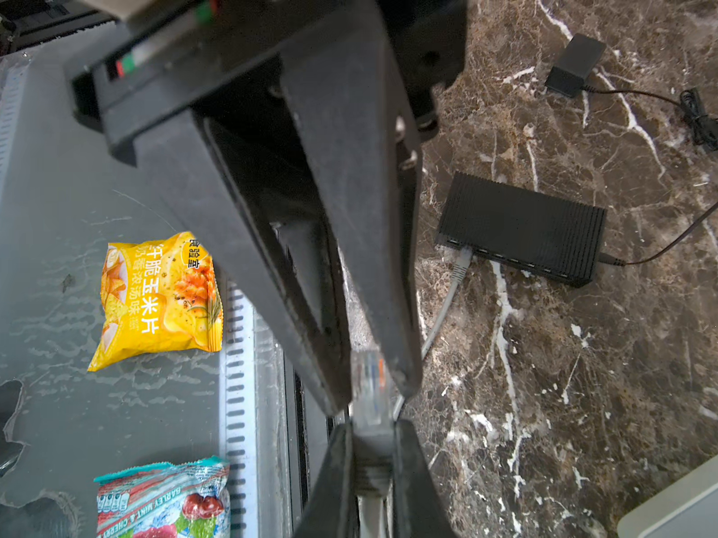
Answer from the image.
please estimate depth for point (555, 262)
[mm] Answer in JSON. Answer: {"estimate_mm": 257}
please estimate depth for point (238, 360)
[mm] Answer in JSON. Answer: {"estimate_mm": 316}
please estimate depth for point (151, 34)
[mm] Answer in JSON. Answer: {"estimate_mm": 72}
please estimate depth for point (25, 410)
[mm] Answer in JSON. Answer: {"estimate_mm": 350}
please estimate depth for point (357, 507)
[mm] Answer in JSON. Answer: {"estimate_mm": 84}
please estimate depth for point (602, 469)
[mm] Answer in JSON. Answer: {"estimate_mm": 235}
I'd like the distance from the camera to point (159, 77). [mm] Answer in JSON. Answer: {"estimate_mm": 71}
So how far is point (555, 262) from point (357, 507)? [mm] Answer in JSON. Answer: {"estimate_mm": 254}
